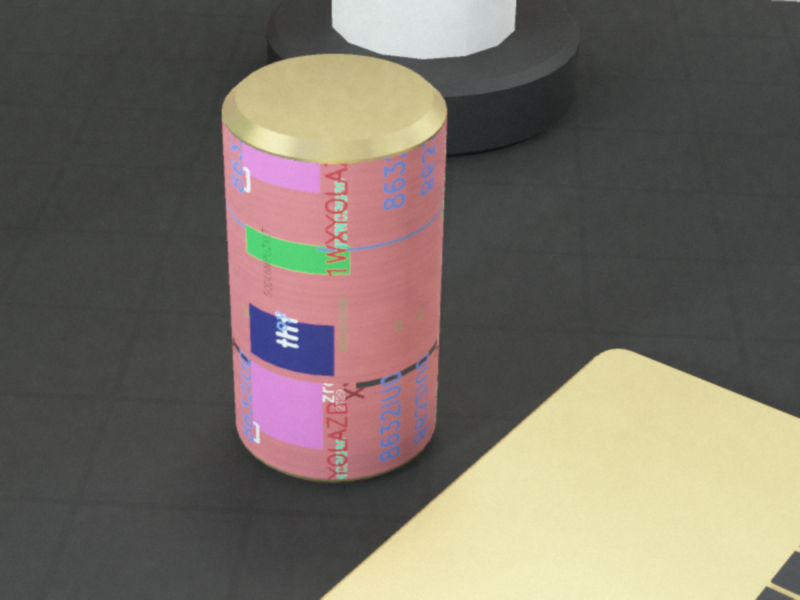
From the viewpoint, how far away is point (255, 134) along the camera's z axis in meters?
0.464

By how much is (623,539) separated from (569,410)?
0.064 metres

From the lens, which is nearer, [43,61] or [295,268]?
[295,268]

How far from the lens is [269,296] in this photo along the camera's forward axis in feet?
1.599

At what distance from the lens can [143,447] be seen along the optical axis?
0.538 metres

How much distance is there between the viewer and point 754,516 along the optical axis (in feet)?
1.625

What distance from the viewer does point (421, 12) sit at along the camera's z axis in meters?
0.700

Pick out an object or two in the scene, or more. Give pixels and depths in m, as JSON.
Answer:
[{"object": "can", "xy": [335, 263], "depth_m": 0.474}]

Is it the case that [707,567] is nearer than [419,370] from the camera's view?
Yes

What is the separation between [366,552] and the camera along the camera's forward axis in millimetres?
497

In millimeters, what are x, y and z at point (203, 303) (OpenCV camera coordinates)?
(-73, 1, 610)

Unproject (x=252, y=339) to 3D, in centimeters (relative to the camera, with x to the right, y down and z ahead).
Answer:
(-4.5, 1.2, 50.2)

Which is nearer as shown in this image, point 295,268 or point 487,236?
point 295,268

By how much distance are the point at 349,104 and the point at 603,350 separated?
0.160 m

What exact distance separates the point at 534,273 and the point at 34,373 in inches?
7.55

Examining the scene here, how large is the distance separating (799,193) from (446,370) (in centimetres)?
20.0

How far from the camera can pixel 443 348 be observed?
588 mm

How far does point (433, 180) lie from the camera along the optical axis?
48.0cm
